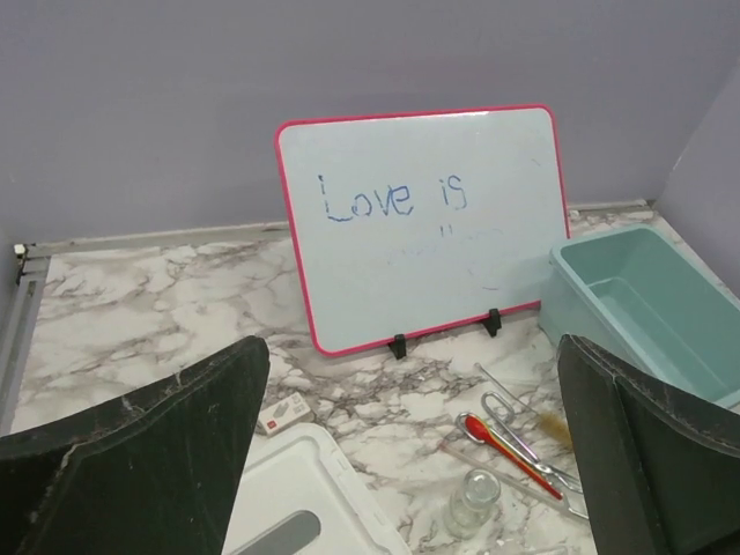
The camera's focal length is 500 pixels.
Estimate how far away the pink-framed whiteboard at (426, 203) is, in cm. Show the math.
Physical size ~ 29.8 cm
Opposite edges: (411, 113), (448, 327)
Size in the image = sqrt((448 - 411)**2 + (327 - 113)**2) = 217 px
Depth = focal length * physical size / size in the image = 500 * 29.8 / 217 = 68.7 cm
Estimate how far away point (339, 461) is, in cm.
56.2
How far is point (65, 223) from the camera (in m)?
0.715
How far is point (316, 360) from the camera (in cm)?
66.3
